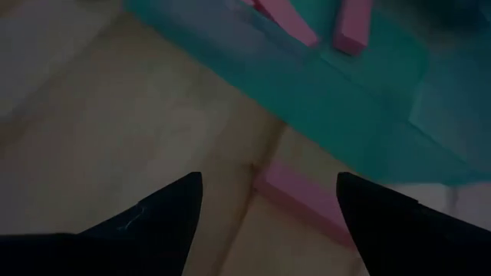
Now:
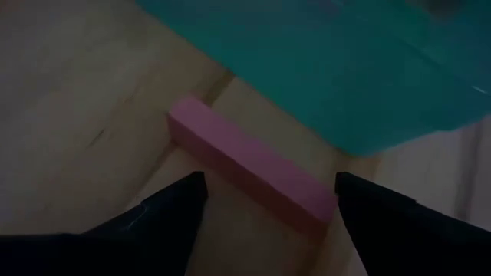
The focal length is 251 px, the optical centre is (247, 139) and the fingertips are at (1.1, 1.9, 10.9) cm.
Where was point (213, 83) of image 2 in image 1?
[269, 132]
